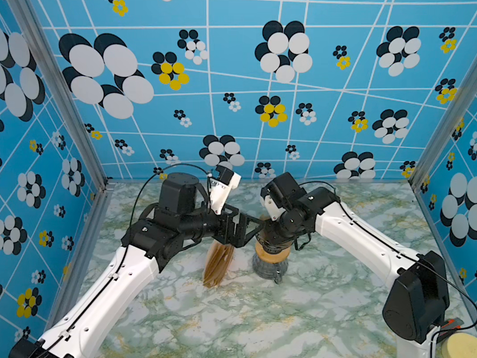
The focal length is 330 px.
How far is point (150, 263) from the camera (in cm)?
50.4
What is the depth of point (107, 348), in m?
0.852
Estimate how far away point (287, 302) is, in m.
0.934
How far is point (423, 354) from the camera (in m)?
0.564
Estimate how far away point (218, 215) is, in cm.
64.8
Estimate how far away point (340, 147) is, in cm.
116.9
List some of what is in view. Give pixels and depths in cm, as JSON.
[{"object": "clear glass carafe", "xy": [275, 271], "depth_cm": 89.9}, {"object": "round wooden dripper holder", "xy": [272, 258], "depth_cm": 90.4}]
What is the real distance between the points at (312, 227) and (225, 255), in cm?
36.5
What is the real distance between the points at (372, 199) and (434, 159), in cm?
24.7
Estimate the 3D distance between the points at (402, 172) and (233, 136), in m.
0.659
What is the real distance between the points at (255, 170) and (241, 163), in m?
0.065
